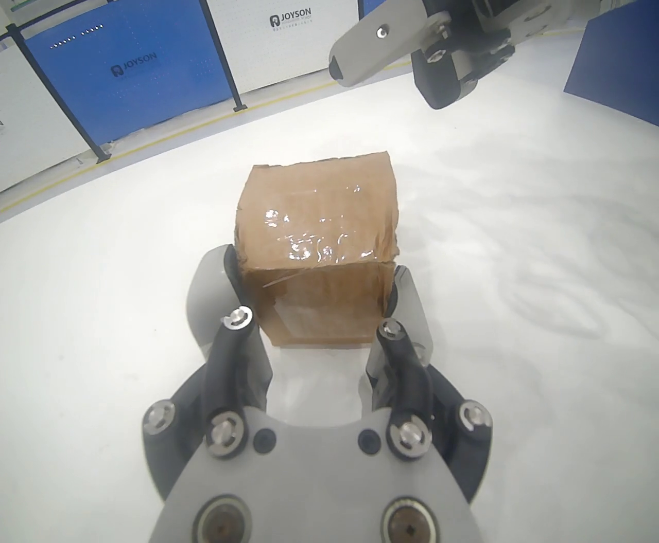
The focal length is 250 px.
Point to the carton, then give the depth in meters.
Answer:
(317, 225), 0.106 meters

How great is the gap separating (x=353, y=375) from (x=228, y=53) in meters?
3.05

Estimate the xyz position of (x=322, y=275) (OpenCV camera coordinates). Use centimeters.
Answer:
(0.1, 0.2, 10.0)

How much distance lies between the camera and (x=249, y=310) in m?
0.09

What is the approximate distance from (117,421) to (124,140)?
10.850ft

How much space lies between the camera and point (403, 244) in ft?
0.65

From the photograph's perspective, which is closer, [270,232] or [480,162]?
[270,232]

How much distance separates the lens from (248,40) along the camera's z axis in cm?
217.0

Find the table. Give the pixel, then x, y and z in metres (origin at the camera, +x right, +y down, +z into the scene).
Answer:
[515,257], at (0.142, -0.010, 0.174)

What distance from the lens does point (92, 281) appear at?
0.774 ft

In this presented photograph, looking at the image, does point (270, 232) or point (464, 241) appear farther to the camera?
point (464, 241)

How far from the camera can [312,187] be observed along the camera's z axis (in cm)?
11.6

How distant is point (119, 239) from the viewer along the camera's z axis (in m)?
0.28

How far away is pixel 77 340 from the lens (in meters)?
0.19

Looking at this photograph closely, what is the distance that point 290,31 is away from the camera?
7.326 ft

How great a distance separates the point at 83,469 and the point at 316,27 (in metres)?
3.30

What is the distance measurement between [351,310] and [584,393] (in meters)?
0.13

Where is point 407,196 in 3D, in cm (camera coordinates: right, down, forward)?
(8.5, -7.2, 23.8)

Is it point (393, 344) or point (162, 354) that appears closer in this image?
point (393, 344)
